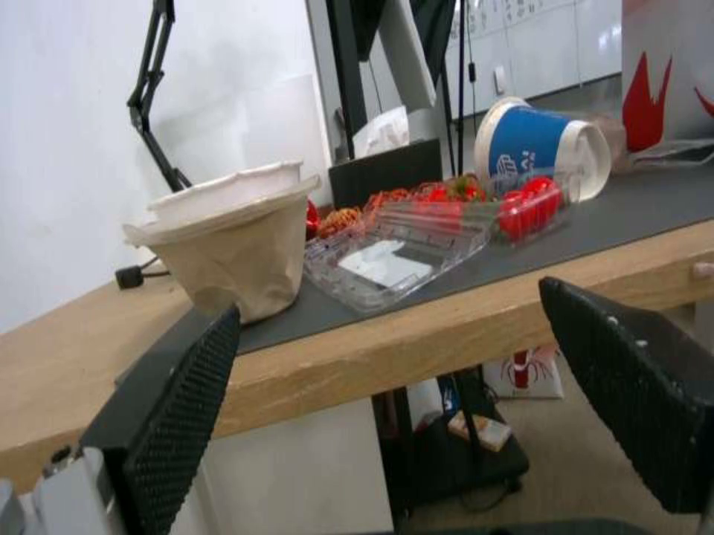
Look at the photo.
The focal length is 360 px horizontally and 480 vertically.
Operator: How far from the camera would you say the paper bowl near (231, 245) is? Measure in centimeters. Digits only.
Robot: 21.4
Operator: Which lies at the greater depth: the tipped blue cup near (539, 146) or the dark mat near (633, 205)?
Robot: tipped blue cup
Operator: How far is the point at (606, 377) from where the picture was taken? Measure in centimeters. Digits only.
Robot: 8.8
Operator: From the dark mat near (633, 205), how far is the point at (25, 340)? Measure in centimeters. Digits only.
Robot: 64.5
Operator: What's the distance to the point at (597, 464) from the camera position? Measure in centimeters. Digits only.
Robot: 108.0
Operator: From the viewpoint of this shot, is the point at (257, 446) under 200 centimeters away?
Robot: yep
